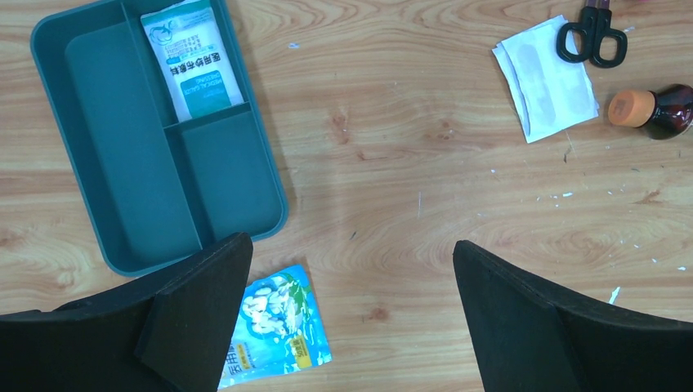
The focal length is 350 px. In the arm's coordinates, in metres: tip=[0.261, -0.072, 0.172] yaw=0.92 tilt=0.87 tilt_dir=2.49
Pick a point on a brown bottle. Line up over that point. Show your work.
Brown bottle: at (658, 112)
Spot straight below the gripper: (352, 219)
Gap right in the picture: about 0.236 m
Gap up in the picture: about 0.091 m
Picture right, in the arm's axes = (cos(yaw), sin(yaw)) = (cos(0.92), sin(0.92)) = (0.606, 0.796)
Picture up, in the arm's axes = (-sin(yaw), cos(yaw)) = (-0.796, 0.606)
Move = gap right * picture right + gap up * picture up = 0.236 * (0.606, 0.796) + 0.091 * (-0.796, 0.606) = (0.071, 0.243) m
Goal = tip + move = (0.261, -0.072) + (0.071, 0.243) = (0.332, 0.171) m
Distance to move = sqrt(0.071^2 + 0.243^2) = 0.253 m
Already lined up (within 0.02 m)? 0.253 >= 0.02, so no
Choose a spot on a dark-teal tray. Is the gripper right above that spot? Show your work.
Dark-teal tray: at (179, 180)
Spot straight below the gripper: (352, 219)
Gap right in the picture: about -0.140 m
Gap up in the picture: about 0.030 m
Picture right, in the arm's axes = (cos(yaw), sin(yaw)) = (cos(0.92), sin(0.92)) = (0.606, 0.796)
Picture up, in the arm's axes = (-sin(yaw), cos(yaw)) = (-0.796, 0.606)
Move = gap right * picture right + gap up * picture up = -0.140 * (0.606, 0.796) + 0.030 * (-0.796, 0.606) = (-0.109, -0.093) m
Goal = tip + move = (0.261, -0.072) + (-0.109, -0.093) = (0.152, -0.165) m
Distance to move = sqrt((-0.109)^2 + (-0.093)^2) = 0.143 m
Lined up (within 0.02 m)? 0.143 >= 0.02, so no
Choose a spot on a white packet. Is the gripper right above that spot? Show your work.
White packet: at (181, 28)
Spot straight below the gripper: (352, 219)
Gap right in the picture: about -0.148 m
Gap up in the picture: about 0.159 m
Picture right, in the arm's axes = (cos(yaw), sin(yaw)) = (cos(0.92), sin(0.92)) = (0.606, 0.796)
Picture up, in the arm's axes = (-sin(yaw), cos(yaw)) = (-0.796, 0.606)
Move = gap right * picture right + gap up * picture up = -0.148 * (0.606, 0.796) + 0.159 * (-0.796, 0.606) = (-0.216, -0.021) m
Goal = tip + move = (0.261, -0.072) + (-0.216, -0.021) = (0.045, -0.093) m
Distance to move = sqrt((-0.216)^2 + (-0.021)^2) = 0.217 m
Lined up (within 0.02 m)? 0.217 >= 0.02, so no
